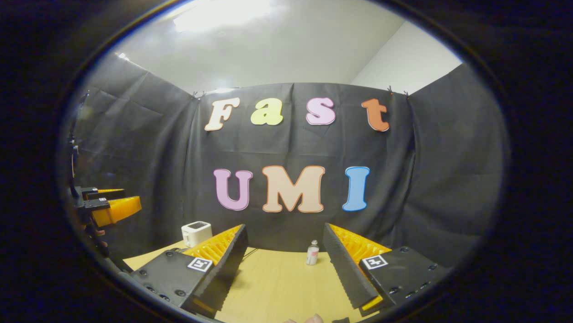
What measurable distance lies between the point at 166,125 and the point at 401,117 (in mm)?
1997

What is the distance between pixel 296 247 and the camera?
2.723ft

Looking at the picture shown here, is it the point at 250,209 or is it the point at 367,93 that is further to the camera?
the point at 367,93

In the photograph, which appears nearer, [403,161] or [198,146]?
[403,161]

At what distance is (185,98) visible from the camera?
1052mm

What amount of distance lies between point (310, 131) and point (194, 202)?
1.06 meters

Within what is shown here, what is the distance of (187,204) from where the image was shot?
93.1cm

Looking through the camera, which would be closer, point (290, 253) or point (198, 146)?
point (290, 253)

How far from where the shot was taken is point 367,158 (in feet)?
3.00

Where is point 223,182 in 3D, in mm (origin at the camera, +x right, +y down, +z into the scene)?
(-437, 163, 940)

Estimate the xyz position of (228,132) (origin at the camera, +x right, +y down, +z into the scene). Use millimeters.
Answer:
(-450, -261, 1059)

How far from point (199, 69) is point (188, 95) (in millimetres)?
1365

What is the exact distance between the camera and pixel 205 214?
0.90 metres

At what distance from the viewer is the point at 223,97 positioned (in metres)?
1.18

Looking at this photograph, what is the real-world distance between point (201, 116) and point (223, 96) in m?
0.30

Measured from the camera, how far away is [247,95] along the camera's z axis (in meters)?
1.15

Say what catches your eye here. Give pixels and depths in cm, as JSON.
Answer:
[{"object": "small bottle", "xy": [313, 253], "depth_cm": 64.1}, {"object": "white toaster", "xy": [196, 232], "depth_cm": 65.7}]

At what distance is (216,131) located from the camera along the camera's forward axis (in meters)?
1.08
